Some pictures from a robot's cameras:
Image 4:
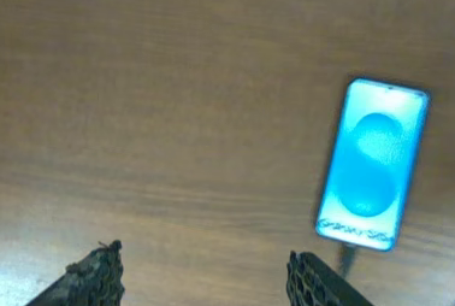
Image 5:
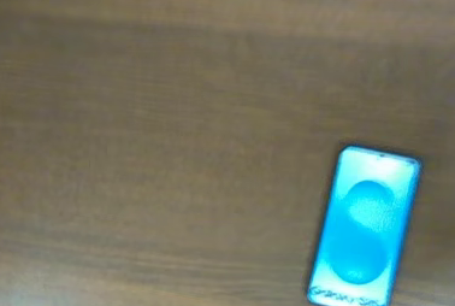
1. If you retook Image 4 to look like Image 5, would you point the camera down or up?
Up
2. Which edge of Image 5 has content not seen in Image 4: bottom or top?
Top
